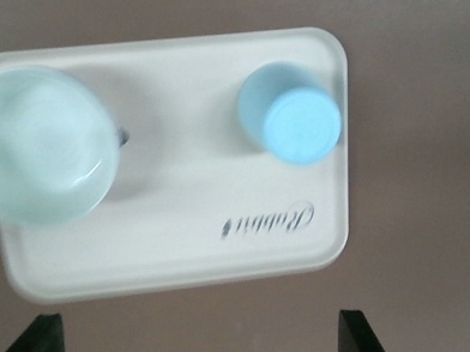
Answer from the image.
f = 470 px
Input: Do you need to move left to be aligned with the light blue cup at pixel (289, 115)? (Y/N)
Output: N
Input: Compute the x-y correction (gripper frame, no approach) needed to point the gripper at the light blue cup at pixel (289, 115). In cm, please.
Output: You'd move 4.8 centimeters right and 6.9 centimeters up.
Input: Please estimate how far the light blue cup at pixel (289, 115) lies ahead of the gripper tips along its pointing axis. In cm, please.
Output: It's 15.6 centimeters.
